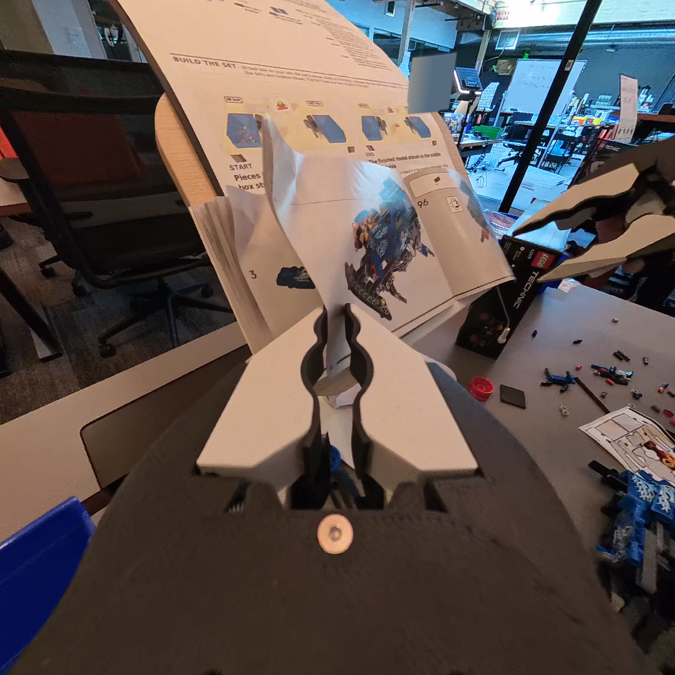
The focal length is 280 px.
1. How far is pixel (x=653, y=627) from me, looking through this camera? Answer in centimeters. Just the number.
19.5
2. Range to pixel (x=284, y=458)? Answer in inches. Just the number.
2.6
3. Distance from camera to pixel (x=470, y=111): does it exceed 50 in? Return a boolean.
True
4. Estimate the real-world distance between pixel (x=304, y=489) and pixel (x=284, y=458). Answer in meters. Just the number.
0.261
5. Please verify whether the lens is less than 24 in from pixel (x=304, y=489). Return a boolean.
True
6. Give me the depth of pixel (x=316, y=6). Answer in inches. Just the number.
12.9
